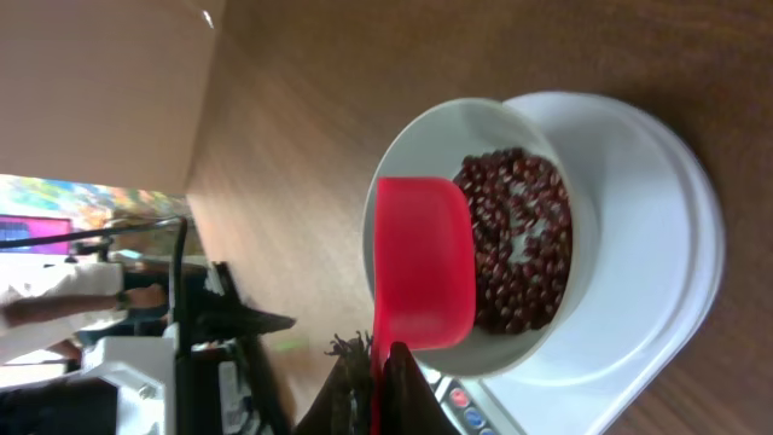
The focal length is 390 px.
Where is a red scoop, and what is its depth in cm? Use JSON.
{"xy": [425, 254], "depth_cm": 10.9}
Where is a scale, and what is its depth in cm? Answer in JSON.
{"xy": [583, 376], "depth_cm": 17.5}
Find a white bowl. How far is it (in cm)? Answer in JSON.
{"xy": [468, 127], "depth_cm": 19.3}
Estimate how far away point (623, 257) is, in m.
0.159
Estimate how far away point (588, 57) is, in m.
0.214
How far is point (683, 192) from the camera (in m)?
0.148
